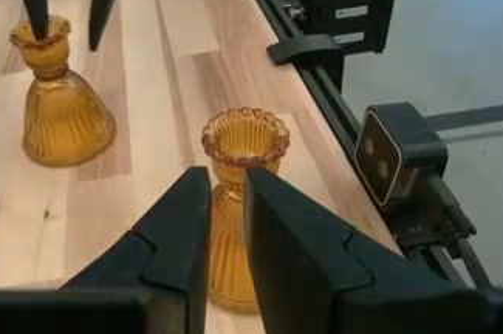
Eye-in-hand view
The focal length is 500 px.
Query: How far does the ribbed amber holder at x=246, y=136 sit to either side of the jaws? Round it. Don't use digits.
Result: right two centimetres
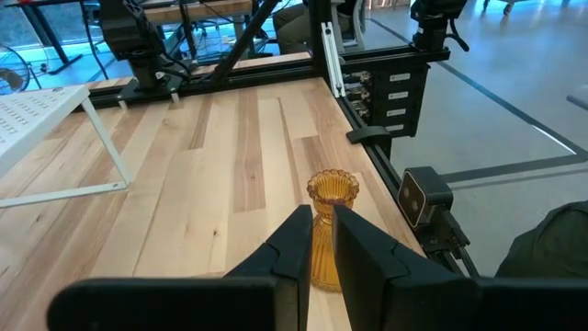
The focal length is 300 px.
Query: How far does the ribbed amber holder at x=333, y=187 sit to either side of the jaws? Round it. Don't use digits.
Result: right two centimetres
